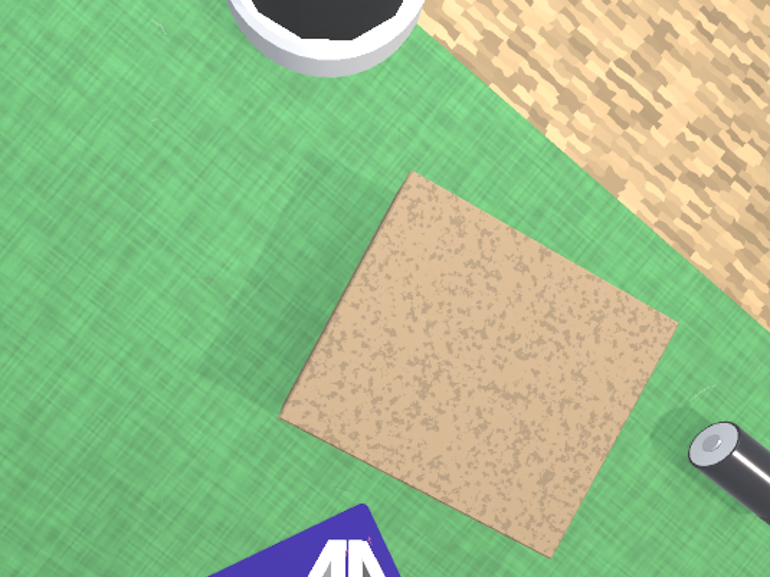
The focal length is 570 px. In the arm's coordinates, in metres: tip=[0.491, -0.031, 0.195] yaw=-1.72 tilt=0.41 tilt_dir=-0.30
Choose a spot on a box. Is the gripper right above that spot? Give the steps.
Box: at (478, 366)
Where the gripper would land: (329, 428)
Gap right in the picture ≈ 0.056 m
Gap up in the picture ≈ 0.033 m
Picture right, in the arm's axes = (cos(yaw), sin(yaw)) = (cos(-1.72), sin(-1.72)) = (-0.149, -0.989)
Picture up, in the arm's axes = (-sin(yaw), cos(yaw)) = (0.989, -0.149)
Move = gap right · picture right + gap up · picture up = 0.056 · (-0.149, -0.989) + 0.033 · (0.989, -0.149) = (0.024, -0.060) m
Goal = tip + move = (0.491, -0.031) + (0.024, -0.060) = (0.515, -0.091) m
Length of the move = √(0.024² + (-0.060)²) = 0.065 m
Lined up (within 0.02 m)? 0.065 ≥ 0.02, so no
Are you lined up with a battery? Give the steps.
Battery: at (753, 476)
Where the gripper would land: (329, 428)
Gap right in the picture ≈ 0.182 m
Gap up in the picture ≈ -0.015 m
Picture right, in the arm's axes = (cos(yaw), sin(yaw)) = (cos(-1.72), sin(-1.72)) = (-0.149, -0.989)
Picture up, in the arm's axes = (-sin(yaw), cos(yaw)) = (0.989, -0.149)
Move = gap right · picture right + gap up · picture up = 0.182 · (-0.149, -0.989) + (-0.015) · (0.989, -0.149) = (-0.042, -0.178) m
Goal = tip + move = (0.491, -0.031) + (-0.042, -0.178) = (0.449, -0.209) m
Length of the move = √((-0.042)² + (-0.178)²) = 0.183 m
Lined up (within 0.02 m)? 0.183 ≥ 0.02, so no
